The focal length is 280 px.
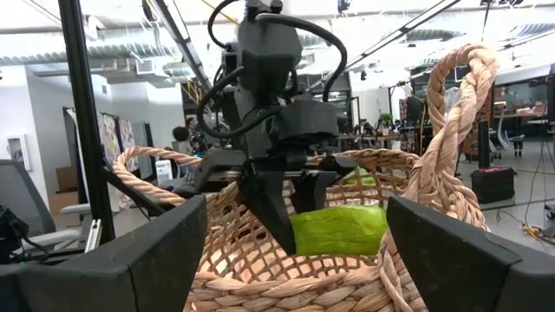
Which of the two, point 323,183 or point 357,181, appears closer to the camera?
point 323,183

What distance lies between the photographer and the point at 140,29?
4.566 metres

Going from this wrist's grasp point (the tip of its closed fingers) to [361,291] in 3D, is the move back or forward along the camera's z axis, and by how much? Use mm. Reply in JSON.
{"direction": "forward", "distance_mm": 40}

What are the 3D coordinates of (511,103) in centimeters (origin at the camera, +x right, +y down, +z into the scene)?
(424.8, -96.8, 503.8)

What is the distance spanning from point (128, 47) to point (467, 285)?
548.8 centimetres

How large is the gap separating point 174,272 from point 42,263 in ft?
2.763

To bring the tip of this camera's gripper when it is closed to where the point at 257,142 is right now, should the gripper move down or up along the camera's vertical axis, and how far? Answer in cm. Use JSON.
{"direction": "up", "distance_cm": 3.3}

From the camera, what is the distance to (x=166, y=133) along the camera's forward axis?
5.296 m

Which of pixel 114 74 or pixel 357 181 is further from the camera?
pixel 114 74

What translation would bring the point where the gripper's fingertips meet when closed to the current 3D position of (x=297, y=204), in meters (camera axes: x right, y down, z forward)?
(0.014, 0.032, 0.197)

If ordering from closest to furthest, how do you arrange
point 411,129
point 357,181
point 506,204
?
1. point 357,181
2. point 506,204
3. point 411,129

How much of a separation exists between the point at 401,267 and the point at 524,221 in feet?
11.542

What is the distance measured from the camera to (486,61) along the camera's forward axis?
12.9cm

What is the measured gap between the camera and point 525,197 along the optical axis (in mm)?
3327

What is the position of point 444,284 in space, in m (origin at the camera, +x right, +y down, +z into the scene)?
(0.047, 0.035, 0.077)

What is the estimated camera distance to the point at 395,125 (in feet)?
17.202

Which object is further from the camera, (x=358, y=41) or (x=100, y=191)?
(x=358, y=41)

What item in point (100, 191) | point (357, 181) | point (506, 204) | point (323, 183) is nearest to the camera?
point (323, 183)

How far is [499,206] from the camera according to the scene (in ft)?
10.413

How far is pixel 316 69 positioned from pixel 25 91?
5.133 meters

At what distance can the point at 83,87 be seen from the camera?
666 millimetres

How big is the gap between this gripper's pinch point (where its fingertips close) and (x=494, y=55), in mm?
116

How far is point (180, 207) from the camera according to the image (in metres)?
0.092

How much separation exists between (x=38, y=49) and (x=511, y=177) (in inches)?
280.18

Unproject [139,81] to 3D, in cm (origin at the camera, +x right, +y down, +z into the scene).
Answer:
(-255.1, -142.8, 526.2)

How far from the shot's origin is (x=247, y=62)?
273 mm

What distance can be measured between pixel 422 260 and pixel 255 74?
0.772ft
